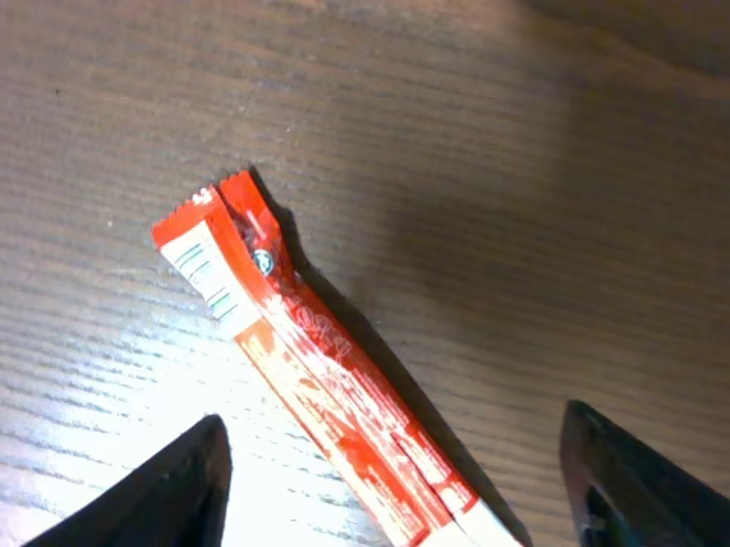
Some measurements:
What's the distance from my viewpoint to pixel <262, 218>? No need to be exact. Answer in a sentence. The range from the camera to pixel <262, 218> is 0.15 m.
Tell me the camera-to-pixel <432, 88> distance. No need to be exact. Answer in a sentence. Along the camera's viewing axis, pixel <432, 88> is 0.15 m out.
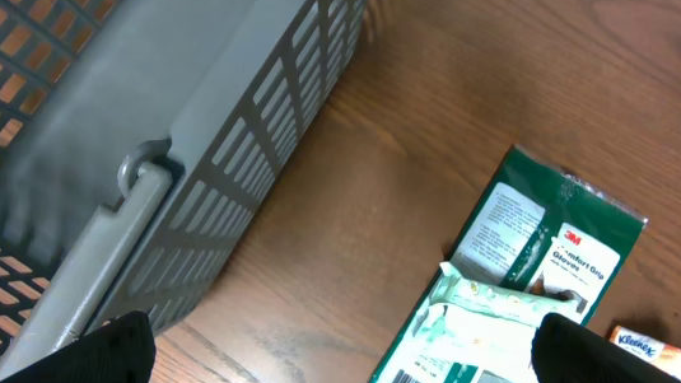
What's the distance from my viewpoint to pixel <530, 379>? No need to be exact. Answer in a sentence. The range from the camera to pixel <530, 379> is 0.35 m.
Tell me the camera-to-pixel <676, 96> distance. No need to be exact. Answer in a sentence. Along the camera's viewing axis, pixel <676, 96> is 0.42 m out.
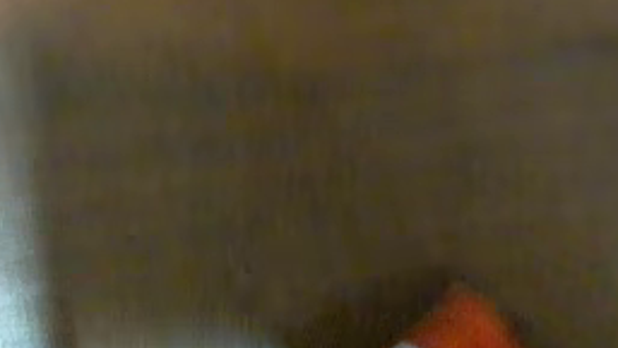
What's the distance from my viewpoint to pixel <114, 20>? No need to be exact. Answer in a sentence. The range from the camera to pixel <114, 20> is 0.09 m.
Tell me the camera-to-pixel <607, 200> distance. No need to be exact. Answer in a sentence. Along the camera's viewing axis, pixel <607, 200> is 0.09 m out.
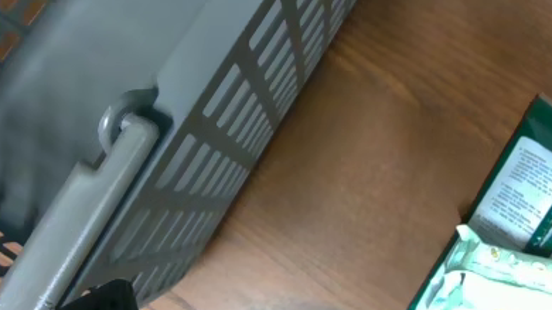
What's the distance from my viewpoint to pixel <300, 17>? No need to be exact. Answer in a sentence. The range from the camera to pixel <300, 17> is 0.25 m.
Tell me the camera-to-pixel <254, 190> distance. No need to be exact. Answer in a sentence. Along the camera's viewing axis, pixel <254, 190> is 0.41 m out.
